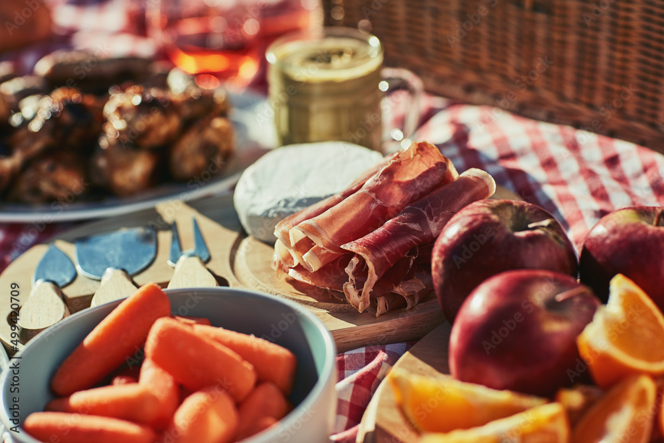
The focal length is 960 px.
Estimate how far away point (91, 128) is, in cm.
65.7
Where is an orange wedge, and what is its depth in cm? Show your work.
Position in the image: (453, 402)
Endpoints: (395, 397), (545, 402)
Size in the image = sqrt((545 - 395)^2 + (402 - 397)^2) = 150 px
Physical size: about 6.1 cm
Distance from the camera = focal length * physical size / size in the image = 960 * 6.1 / 150 = 39.0 cm
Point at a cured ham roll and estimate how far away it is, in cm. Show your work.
Position in the image: (378, 230)
Endpoints: (297, 279), (480, 170)
Size in the image = sqrt((480 - 297)^2 + (279 - 170)^2) = 213 px
Physical size: about 11.4 cm
Distance from the camera = focal length * physical size / size in the image = 960 * 11.4 / 213 = 51.4 cm
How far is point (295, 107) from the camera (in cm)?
66.4
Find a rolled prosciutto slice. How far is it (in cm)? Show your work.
Position in the image: (372, 202)
Endpoints: (292, 252), (442, 155)
Size in the image = sqrt((442 - 292)^2 + (252 - 155)^2) = 179 px
Physical size: about 9.7 cm
Distance from the camera = focal length * physical size / size in the image = 960 * 9.7 / 179 = 52.0 cm
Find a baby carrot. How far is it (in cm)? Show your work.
Position in the image: (111, 341)
Endpoints: (56, 392), (162, 291)
Size in the image = sqrt((162 - 56)^2 + (392 - 291)^2) = 146 px
Physical size: about 6.7 cm
Distance from the camera = focal length * physical size / size in the image = 960 * 6.7 / 146 = 44.1 cm
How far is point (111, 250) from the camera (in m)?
0.572
